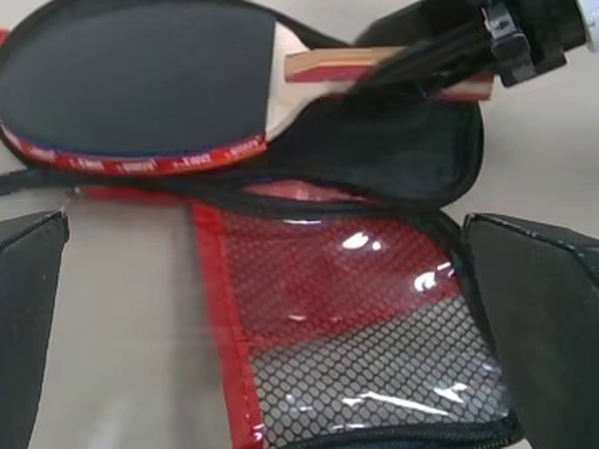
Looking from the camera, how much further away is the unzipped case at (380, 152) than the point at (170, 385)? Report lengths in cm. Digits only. 5.9
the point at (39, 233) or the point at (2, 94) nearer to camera point at (39, 233)
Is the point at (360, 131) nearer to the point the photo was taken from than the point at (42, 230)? no
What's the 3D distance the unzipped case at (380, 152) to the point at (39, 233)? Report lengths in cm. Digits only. 24.0
